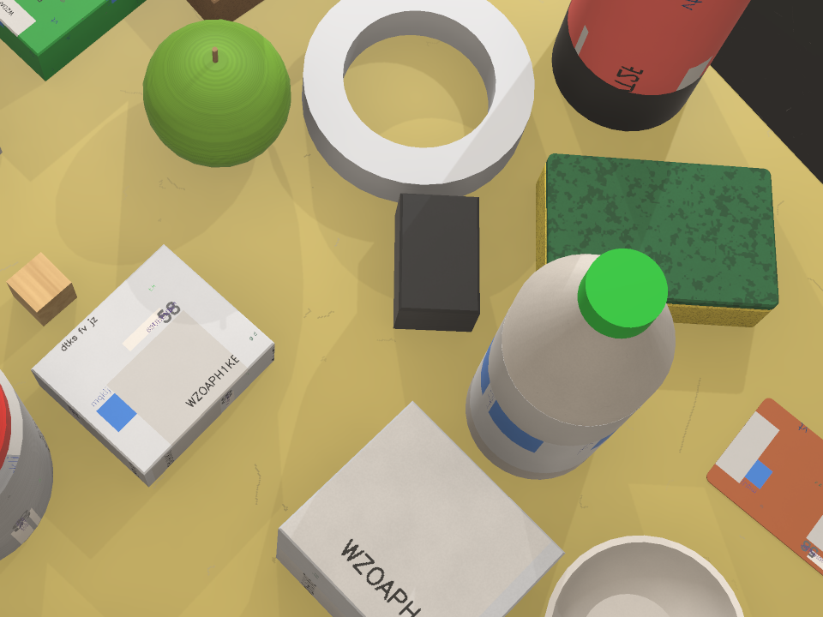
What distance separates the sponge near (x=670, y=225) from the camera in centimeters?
I'd estimate 65.2 cm.

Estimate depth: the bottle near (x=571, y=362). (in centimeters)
It's 51.2 cm away.

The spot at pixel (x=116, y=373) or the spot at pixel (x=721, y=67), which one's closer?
The spot at pixel (x=116, y=373).

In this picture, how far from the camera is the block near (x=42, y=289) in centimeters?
62.3 cm, roughly.

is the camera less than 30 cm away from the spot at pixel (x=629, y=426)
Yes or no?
no

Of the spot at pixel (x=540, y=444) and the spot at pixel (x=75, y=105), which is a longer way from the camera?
The spot at pixel (x=75, y=105), it's more distant.

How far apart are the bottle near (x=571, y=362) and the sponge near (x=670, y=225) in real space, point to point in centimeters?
I get 16.5 cm.

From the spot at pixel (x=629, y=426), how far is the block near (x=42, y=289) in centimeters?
My estimate is 28.2 cm.

